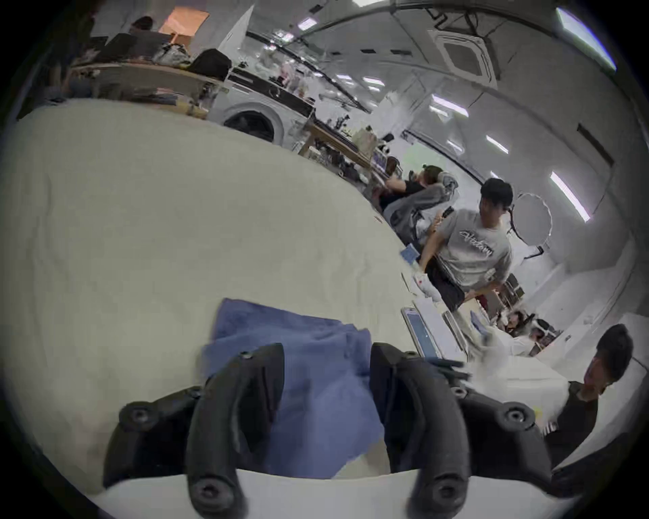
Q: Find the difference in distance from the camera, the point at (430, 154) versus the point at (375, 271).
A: 152.1 inches
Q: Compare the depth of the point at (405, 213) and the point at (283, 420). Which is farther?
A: The point at (405, 213)
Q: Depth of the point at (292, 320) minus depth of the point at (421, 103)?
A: -173.5 inches
